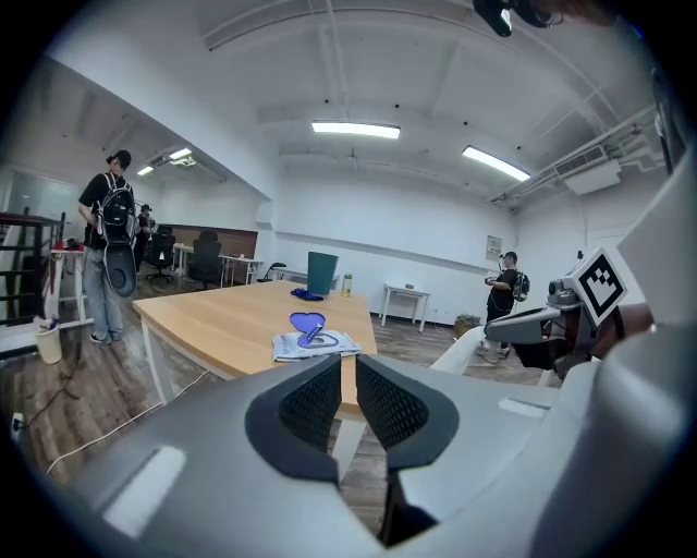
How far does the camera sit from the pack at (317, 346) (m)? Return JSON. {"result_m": 0.375}
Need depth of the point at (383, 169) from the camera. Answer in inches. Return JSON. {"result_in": 121.0}
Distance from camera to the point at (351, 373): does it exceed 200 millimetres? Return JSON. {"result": true}
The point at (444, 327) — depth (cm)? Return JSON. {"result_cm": 327.2}
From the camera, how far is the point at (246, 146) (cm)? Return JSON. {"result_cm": 201.4}
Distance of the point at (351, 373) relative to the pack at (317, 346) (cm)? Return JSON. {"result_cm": 10.3}
